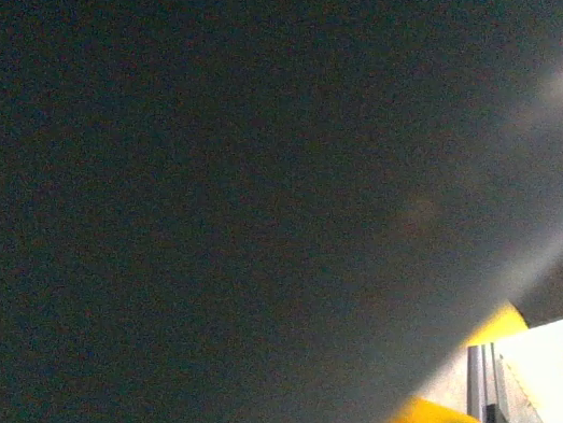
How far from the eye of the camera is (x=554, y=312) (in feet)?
0.242

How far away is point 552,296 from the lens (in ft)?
0.243

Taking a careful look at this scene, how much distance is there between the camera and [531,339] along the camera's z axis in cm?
64.2

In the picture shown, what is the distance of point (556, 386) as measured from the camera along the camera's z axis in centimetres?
63.7

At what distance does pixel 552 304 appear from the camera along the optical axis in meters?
0.074

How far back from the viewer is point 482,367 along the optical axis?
0.536m

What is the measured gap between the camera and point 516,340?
653 millimetres

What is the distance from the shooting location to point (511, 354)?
0.657 m
